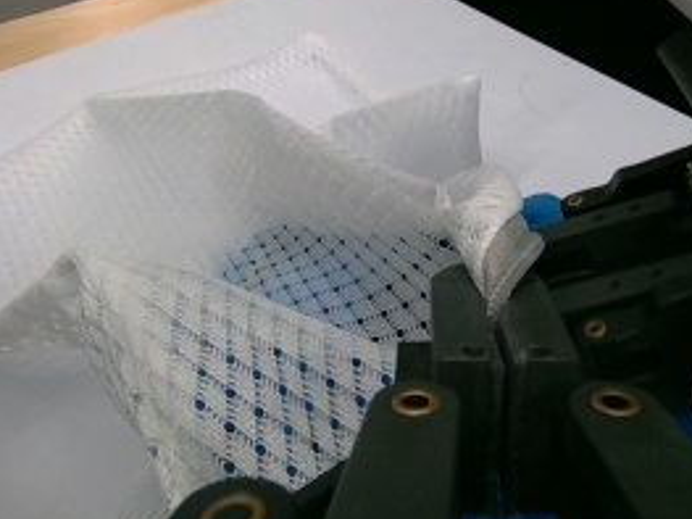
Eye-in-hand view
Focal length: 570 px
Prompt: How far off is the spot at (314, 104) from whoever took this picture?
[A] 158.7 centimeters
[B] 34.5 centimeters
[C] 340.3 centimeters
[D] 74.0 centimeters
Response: B

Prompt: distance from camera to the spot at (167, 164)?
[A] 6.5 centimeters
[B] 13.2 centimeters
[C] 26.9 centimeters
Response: C

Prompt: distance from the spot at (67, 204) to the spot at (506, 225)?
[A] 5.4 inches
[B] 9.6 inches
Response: B

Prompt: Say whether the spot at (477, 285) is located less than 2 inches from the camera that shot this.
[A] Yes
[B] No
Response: B

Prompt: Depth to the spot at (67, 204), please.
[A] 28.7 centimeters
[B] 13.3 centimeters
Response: A

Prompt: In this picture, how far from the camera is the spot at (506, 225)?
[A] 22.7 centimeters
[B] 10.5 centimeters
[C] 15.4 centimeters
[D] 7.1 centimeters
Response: B

